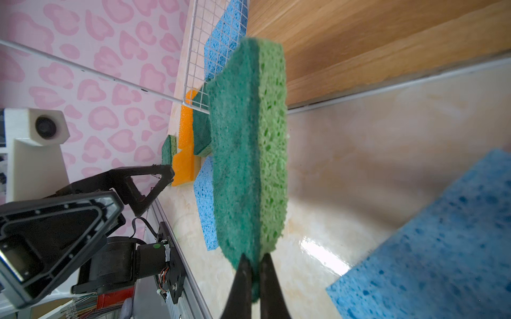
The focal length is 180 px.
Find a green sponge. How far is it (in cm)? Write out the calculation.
Position in the image: (245, 91)
Endpoints: (243, 39), (255, 299)
Size in pixels = sqrt((255 - 243)^2 + (299 - 39)^2) = 260 px
Physical size ≈ 10.8 cm
Distance from the camera = focal length * physical size / size in pixels = 180 * 10.8 / 260 = 7.5 cm
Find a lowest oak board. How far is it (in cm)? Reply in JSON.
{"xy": [357, 45], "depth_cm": 12.9}
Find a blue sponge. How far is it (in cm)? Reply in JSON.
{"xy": [203, 184], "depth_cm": 29.9}
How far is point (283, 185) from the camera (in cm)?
8.5
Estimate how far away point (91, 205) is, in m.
0.128
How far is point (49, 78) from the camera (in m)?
0.465
